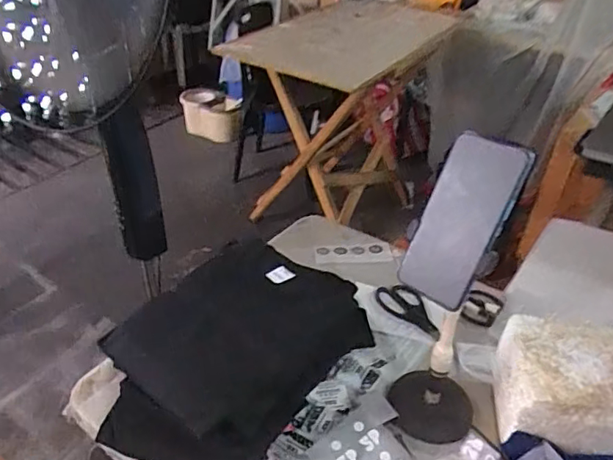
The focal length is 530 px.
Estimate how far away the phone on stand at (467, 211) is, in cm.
52.2
